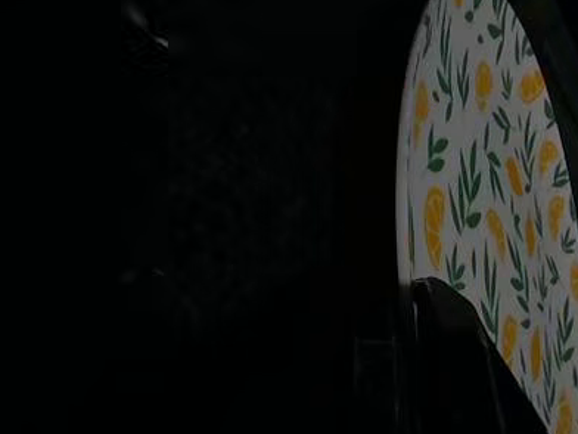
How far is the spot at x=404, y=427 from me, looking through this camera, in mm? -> 71 millimeters
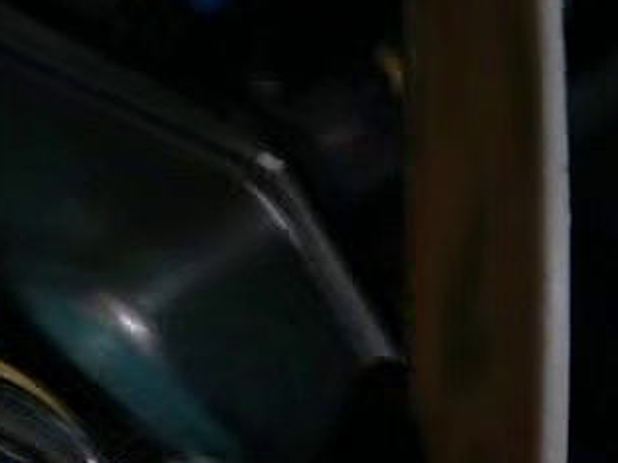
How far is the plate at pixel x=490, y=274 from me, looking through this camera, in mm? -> 67 millimeters
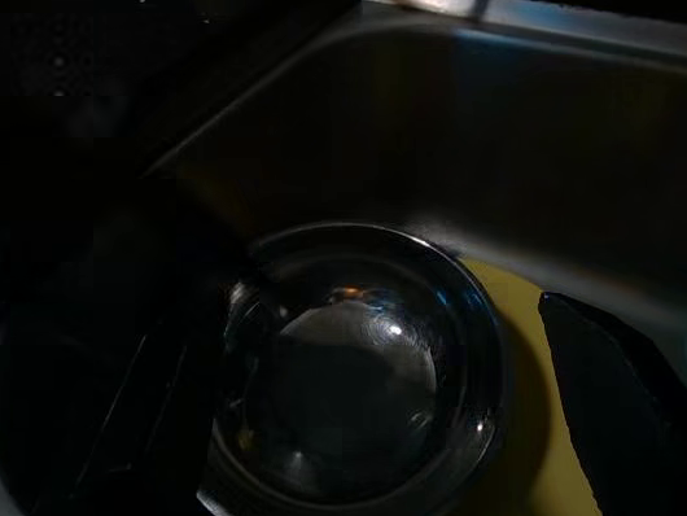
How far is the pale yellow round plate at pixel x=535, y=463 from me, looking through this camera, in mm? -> 265 millimeters
